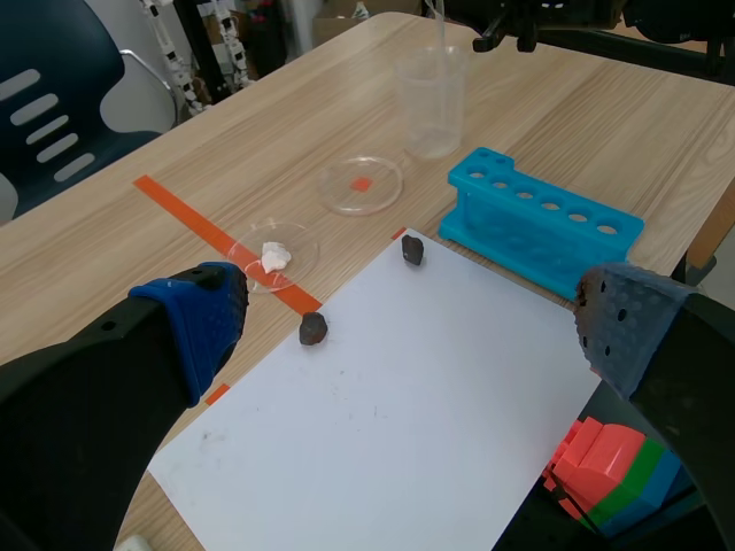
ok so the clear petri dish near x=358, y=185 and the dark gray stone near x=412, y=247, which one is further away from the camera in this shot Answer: the clear petri dish
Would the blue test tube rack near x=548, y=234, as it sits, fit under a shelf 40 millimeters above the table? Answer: nope
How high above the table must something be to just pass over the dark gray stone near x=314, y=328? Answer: 20 millimeters
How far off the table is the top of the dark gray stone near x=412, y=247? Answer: 21 millimeters
